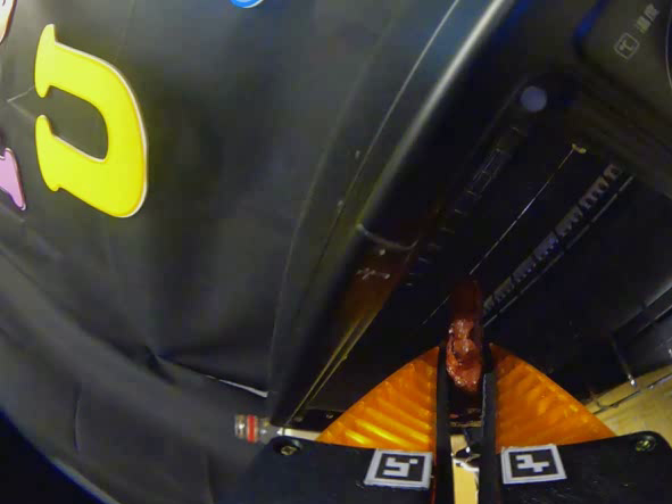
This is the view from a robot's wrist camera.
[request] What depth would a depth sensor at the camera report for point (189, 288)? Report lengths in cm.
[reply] I'd say 61.4 centimetres.
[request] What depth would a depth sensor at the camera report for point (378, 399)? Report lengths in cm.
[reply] I'd say 10.1 centimetres.
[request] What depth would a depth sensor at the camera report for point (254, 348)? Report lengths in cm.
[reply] I'd say 67.3 centimetres.
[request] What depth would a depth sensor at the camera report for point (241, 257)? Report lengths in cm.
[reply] I'd say 56.0 centimetres.
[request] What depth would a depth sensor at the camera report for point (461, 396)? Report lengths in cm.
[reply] I'd say 10.5 centimetres.
